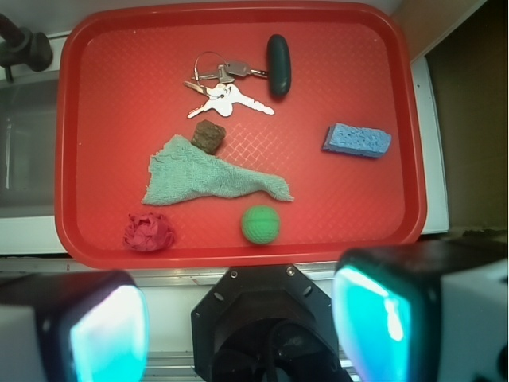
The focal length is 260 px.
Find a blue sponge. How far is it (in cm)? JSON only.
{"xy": [357, 140], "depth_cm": 31.9}
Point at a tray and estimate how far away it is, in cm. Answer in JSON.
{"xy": [110, 95], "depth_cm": 33.4}
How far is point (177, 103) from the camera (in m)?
0.33
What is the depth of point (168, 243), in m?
0.31
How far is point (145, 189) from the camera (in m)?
0.32
